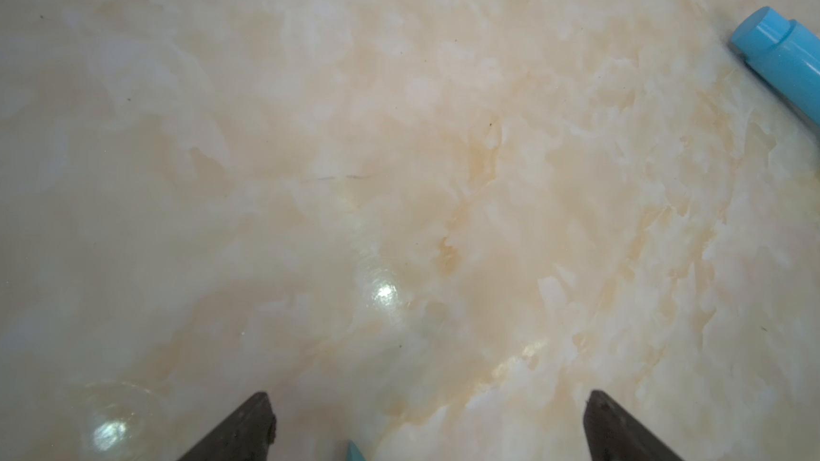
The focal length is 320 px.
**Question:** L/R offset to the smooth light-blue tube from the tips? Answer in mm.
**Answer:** 260 mm right to line up with the smooth light-blue tube.

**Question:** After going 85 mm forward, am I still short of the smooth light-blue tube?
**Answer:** yes

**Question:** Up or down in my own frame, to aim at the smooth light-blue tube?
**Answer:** It's up.

